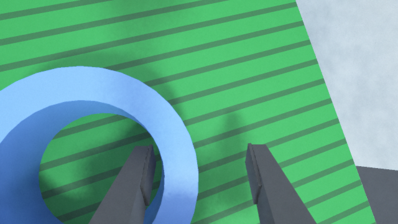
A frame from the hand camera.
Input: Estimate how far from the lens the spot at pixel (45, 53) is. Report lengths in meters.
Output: 0.156 m
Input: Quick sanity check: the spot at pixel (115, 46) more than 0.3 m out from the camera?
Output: no
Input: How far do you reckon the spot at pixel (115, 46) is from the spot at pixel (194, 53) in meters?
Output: 0.057 m
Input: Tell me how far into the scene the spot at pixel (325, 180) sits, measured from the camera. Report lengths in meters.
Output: 0.180 m
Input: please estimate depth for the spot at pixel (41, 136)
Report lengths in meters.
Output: 0.134 m
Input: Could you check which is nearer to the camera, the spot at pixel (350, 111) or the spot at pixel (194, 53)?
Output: the spot at pixel (194, 53)
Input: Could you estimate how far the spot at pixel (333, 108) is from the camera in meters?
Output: 0.190 m
